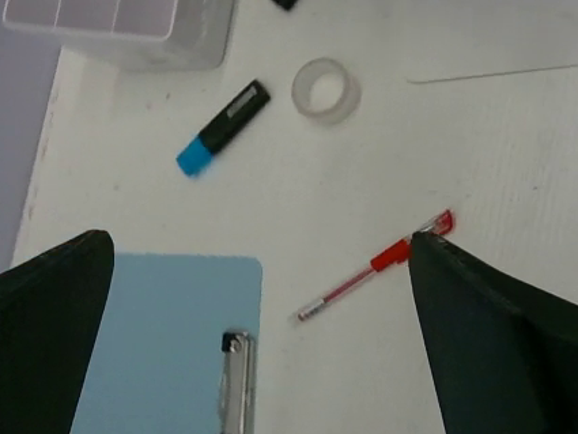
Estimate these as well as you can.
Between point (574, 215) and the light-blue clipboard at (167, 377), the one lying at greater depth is the light-blue clipboard at (167, 377).
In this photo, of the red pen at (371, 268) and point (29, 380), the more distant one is the red pen at (371, 268).
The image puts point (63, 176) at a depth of 0.595 m.
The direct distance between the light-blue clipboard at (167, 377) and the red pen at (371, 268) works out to 0.215 m.
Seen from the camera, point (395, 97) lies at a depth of 0.391 m.
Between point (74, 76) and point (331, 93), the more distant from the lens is point (74, 76).
